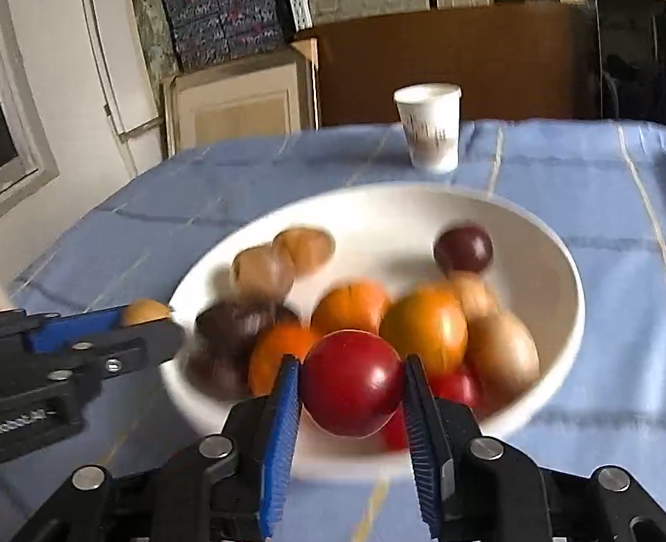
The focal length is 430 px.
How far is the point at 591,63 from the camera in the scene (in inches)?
36.67

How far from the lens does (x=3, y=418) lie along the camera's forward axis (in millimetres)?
85

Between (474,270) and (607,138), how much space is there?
34.0 centimetres

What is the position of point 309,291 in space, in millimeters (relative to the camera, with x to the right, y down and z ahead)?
(-17, 15, 308)

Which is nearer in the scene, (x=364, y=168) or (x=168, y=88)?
(x=364, y=168)

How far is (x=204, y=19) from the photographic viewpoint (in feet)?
4.615

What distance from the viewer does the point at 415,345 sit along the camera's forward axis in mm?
169

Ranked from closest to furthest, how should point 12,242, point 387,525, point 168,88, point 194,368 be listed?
point 387,525, point 194,368, point 12,242, point 168,88

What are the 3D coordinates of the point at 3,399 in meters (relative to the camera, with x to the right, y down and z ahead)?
(-0.089, 0.035, 0.086)

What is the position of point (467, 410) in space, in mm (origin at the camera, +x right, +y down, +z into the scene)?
(32, 34, 95)

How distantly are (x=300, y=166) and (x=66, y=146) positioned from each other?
3.796 feet

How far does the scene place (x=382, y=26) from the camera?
114.0cm

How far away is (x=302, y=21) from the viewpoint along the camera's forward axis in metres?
1.245

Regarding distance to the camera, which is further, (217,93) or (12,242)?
(217,93)

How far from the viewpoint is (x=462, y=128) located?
52.1 centimetres

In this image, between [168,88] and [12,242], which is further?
[168,88]

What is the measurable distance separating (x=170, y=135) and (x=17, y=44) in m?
0.718

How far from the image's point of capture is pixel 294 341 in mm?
200

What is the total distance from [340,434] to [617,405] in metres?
0.159

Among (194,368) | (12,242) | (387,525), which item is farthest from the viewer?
(12,242)

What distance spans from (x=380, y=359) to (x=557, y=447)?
4.88 inches

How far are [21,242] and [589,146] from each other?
58.74 inches

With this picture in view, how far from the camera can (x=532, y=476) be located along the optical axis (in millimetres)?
68
